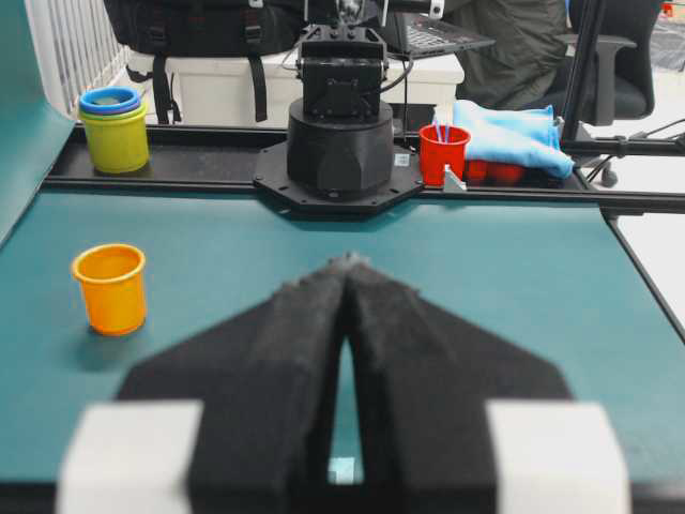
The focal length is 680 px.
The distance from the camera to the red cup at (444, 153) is 82.6 cm.
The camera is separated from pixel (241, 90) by 145.9 cm.
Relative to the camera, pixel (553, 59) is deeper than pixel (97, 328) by 144.7 cm.
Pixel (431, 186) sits 84.6 cm from the camera.
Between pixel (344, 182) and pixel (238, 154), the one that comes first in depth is pixel (344, 182).
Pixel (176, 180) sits 84.1 cm from the camera.
